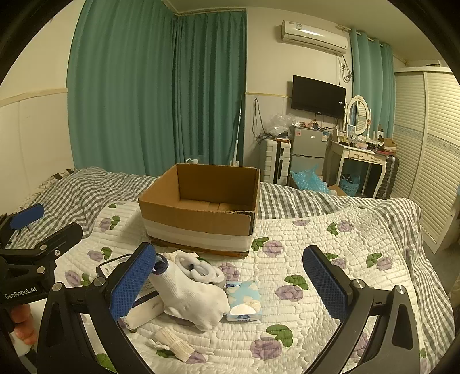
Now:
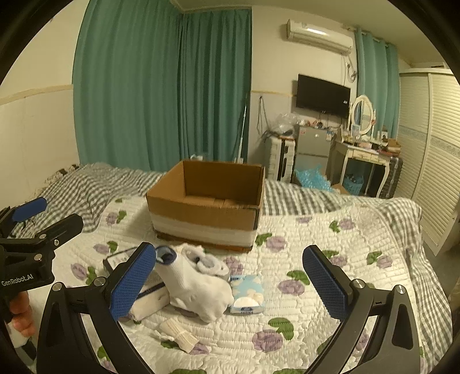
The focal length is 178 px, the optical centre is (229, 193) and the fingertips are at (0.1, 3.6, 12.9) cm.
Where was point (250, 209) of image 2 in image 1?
[245, 213]
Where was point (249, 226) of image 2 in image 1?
[245, 231]
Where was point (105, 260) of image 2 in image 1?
[98, 267]
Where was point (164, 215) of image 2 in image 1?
[157, 221]
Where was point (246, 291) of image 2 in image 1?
[243, 298]
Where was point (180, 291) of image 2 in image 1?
[173, 300]
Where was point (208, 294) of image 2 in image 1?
[202, 303]
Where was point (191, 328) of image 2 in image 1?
[186, 337]
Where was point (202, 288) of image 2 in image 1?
[196, 297]
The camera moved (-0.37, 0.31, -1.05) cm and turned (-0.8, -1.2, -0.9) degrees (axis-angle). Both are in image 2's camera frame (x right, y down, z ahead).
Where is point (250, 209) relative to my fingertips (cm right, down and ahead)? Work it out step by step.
Match in image 1: (245, 213)
Lens distortion: small
Corrected for the turn = (245, 213) rotated by (0.8, 1.2, 0.9) degrees = (248, 211)
Disparity in x = 248 - 250 = -2 px, too small to triangulate
Depth by eye: about 28.2 cm
Right of the camera = (x - centre x) * depth / focal length = (250 - 229) * 28.2 / 178 = 3.3 cm
Down from the camera = (y - centre y) * depth / focal length = (209 - 193) * 28.2 / 178 = 2.5 cm
From the fingertips = (right, down, depth) - fingertips = (3.3, 2.5, 28.2) - (0.1, 3.6, 12.9) = (3.2, -1.1, 15.3) cm
Between the fingers? no
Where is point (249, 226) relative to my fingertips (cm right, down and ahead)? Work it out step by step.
Match in image 1: (245, 231)
Lens distortion: small
Corrected for the turn = (245, 231) rotated by (0.8, 1.2, 0.9) degrees = (248, 229)
Disparity in y = 229 - 226 = 3 px, too small to triangulate
Depth by eye: about 29.8 cm
Right of the camera: about 3.4 cm
Down from the camera: about 5.7 cm
From the fingertips = (right, down, depth) - fingertips = (3.4, 5.7, 29.8) - (0.1, 3.6, 12.9) = (3.3, 2.1, 16.9) cm
Between the fingers? no
